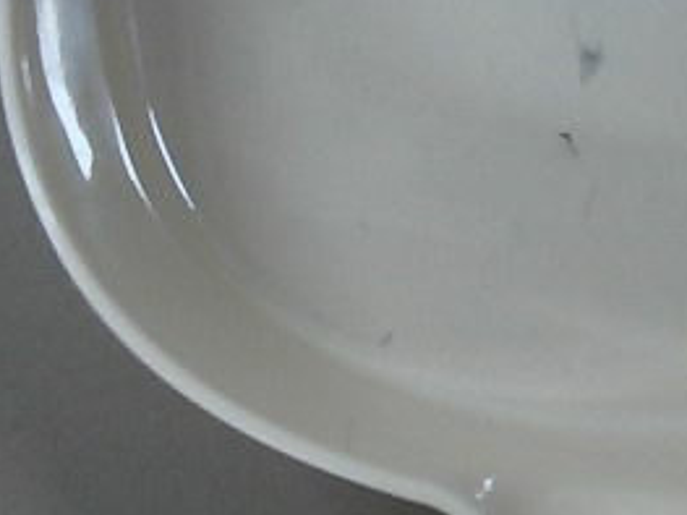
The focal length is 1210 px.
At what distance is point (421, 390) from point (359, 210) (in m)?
0.04

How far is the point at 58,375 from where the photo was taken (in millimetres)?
249

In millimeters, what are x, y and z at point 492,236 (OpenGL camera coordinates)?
(30, 4, -244)

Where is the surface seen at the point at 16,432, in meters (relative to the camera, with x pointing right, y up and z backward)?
(-0.066, -0.036, -0.248)

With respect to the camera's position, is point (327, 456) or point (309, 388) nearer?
point (327, 456)

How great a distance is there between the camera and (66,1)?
25.2 centimetres

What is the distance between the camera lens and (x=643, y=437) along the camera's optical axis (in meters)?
0.23

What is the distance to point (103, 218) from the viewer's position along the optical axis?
9.50 inches

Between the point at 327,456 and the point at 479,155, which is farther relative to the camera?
the point at 479,155

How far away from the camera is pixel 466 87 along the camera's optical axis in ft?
0.81

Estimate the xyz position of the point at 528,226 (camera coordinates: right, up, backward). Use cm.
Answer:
(3.7, 0.6, -24.4)

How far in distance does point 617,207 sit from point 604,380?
3.5 cm

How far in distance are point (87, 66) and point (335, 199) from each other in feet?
0.19

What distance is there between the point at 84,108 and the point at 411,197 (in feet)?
0.22

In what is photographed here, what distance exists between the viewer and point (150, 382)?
248mm

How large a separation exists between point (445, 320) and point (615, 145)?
0.05 metres

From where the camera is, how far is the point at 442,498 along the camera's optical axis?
0.635 feet

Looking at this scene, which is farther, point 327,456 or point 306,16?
point 306,16

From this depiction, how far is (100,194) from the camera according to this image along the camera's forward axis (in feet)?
0.80

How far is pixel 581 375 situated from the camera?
23.8 cm

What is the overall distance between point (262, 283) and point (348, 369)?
0.03m
